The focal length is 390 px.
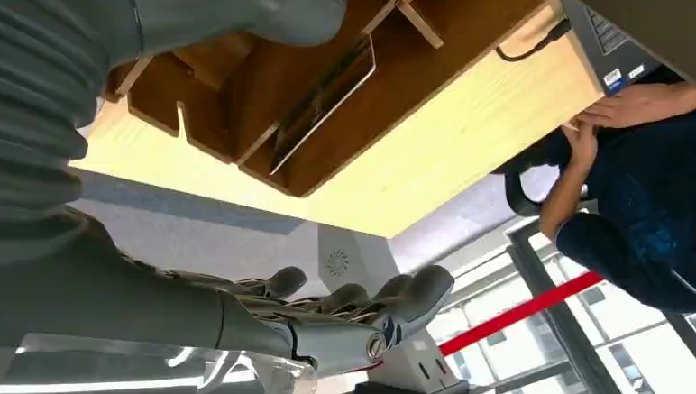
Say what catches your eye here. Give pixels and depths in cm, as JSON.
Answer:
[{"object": "thin flat card", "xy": [323, 103], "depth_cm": 13.9}]

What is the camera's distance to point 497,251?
3109mm

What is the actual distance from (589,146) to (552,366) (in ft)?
8.67

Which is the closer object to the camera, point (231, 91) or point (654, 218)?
point (231, 91)

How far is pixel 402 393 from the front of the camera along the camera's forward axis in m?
1.05

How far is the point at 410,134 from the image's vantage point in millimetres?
409

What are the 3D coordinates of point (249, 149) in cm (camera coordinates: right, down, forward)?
(-4.5, -2.2, 17.8)

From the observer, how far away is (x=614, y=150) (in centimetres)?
70.2

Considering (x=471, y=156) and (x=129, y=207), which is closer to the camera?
(x=471, y=156)

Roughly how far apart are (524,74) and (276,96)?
302 millimetres

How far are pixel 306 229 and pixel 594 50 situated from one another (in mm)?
2103

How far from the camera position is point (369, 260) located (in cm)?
137.1

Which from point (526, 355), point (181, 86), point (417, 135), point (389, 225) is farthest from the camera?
point (526, 355)

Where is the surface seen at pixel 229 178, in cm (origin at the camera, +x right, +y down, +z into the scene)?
(-11.7, -1.9, 38.4)

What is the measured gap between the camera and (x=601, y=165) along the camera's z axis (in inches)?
28.42

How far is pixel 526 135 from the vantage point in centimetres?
49.5

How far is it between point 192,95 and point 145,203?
171.2 centimetres

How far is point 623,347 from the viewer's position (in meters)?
2.65
